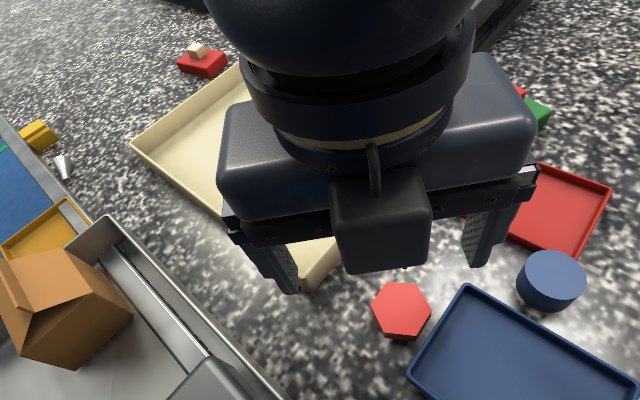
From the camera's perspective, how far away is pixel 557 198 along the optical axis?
32.2cm

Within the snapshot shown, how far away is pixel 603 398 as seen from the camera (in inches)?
9.05

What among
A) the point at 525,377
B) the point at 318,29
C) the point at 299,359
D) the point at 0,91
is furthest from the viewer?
the point at 0,91

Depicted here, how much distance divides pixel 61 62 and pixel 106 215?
567mm

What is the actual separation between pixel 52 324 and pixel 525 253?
393mm

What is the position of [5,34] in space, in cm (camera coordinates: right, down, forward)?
(-81.0, -42.6, 89.4)

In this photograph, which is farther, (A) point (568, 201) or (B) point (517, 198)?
(A) point (568, 201)

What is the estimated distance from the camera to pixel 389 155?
102 mm

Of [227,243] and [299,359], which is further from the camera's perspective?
[227,243]

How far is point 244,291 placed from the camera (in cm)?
33.0

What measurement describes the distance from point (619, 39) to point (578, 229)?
30.8cm

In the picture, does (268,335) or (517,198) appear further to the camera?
(268,335)

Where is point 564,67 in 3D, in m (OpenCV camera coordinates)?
(0.301, -0.163, 0.427)

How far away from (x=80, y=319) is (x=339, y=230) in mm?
287

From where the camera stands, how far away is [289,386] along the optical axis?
27.3cm

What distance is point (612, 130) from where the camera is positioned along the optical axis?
1.176 feet

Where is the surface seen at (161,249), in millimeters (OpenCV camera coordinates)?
(-173, 54, 379)

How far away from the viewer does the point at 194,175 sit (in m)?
0.435

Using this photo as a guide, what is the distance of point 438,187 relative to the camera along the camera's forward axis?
12.8 cm

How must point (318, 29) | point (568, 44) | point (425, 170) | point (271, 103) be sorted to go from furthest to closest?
1. point (568, 44)
2. point (425, 170)
3. point (271, 103)
4. point (318, 29)

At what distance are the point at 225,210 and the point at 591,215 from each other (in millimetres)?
318

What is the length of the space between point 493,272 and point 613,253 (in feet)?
0.316

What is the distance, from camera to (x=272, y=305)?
0.316 m
